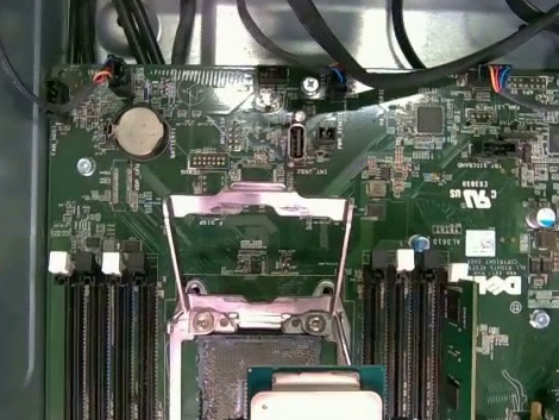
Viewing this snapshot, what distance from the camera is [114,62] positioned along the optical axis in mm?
188

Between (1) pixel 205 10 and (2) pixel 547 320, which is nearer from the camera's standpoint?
(2) pixel 547 320

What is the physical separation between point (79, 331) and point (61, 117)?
9.0cm

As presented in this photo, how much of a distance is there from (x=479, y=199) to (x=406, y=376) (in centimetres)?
8.2

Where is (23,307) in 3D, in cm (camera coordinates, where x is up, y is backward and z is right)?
(-3.9, -18.5, -10.2)

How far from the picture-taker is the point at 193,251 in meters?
0.20

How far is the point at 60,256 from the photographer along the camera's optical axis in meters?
0.18

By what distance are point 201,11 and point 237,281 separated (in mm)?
125

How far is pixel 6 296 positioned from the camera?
0.17 meters

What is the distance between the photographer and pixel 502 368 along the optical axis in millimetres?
197

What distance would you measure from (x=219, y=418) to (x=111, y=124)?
129 mm

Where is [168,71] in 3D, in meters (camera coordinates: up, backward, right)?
(0.059, -0.206, -0.047)

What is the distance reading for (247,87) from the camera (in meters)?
0.20

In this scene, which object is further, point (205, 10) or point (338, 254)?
point (205, 10)

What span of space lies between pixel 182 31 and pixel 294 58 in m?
0.05

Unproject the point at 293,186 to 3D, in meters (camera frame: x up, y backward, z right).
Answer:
(0.010, -0.203, 0.006)

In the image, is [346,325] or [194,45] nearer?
[346,325]

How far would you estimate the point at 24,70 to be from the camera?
18.8cm

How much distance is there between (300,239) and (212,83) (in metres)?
0.08

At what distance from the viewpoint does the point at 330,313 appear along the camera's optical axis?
0.634 ft

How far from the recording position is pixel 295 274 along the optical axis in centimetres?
19.9
